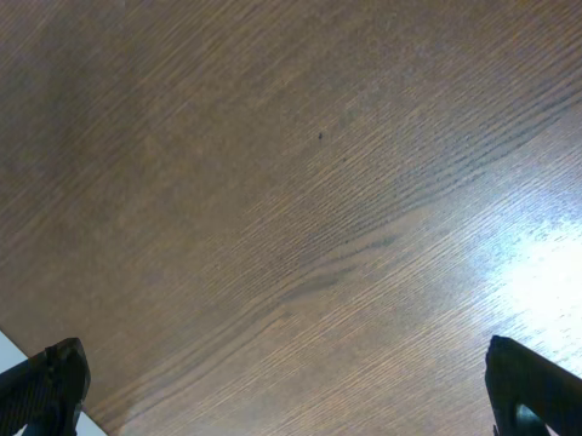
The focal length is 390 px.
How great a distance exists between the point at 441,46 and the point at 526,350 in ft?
0.767

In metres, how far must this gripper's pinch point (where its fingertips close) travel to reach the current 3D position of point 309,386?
0.241

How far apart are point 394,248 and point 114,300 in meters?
0.220

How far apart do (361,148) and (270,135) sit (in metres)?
0.065

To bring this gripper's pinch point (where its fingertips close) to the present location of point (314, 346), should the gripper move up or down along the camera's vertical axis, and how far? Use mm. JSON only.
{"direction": "down", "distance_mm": 66}

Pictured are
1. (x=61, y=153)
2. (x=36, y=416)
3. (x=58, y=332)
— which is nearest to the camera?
(x=36, y=416)

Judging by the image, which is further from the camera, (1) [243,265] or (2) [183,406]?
(2) [183,406]

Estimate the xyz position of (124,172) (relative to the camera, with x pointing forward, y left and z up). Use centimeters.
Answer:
(28.7, 12.4, 3.4)

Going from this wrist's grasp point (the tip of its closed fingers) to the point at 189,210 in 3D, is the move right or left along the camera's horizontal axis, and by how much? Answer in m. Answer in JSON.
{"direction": "left", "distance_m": 0.072}

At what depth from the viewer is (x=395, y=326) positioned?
301 mm

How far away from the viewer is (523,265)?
0.288 m

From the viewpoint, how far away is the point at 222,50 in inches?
10.61

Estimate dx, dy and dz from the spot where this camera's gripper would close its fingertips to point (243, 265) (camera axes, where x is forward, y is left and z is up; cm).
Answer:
(20.2, 3.3, -0.2)

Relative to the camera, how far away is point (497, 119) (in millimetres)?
270

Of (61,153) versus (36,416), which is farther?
(61,153)

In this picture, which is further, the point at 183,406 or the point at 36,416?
the point at 183,406

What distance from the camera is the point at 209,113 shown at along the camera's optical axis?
0.277 meters

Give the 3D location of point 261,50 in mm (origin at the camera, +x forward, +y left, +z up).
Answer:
(268, 21, 115)

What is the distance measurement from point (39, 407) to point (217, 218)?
8.62 inches

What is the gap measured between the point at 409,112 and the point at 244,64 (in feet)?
0.388

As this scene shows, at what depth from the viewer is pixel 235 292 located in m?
0.301

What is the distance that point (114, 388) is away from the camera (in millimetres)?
321

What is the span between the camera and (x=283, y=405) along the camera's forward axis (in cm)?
31.7

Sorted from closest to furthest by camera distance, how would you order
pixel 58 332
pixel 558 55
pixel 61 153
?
pixel 558 55, pixel 61 153, pixel 58 332

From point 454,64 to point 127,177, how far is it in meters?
0.243

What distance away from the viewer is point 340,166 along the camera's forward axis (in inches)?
11.05

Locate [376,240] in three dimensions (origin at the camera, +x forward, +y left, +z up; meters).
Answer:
(0.289, -0.062, -0.016)
